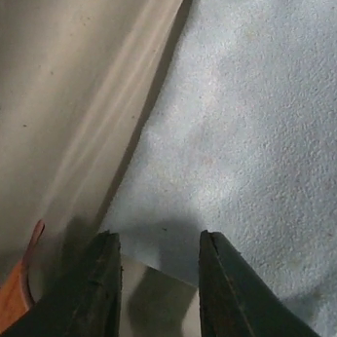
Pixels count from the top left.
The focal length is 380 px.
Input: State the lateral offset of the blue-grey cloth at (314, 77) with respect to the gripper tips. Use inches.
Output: right by 1.5 inches
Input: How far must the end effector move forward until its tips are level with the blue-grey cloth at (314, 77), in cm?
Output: about 2.1 centimeters
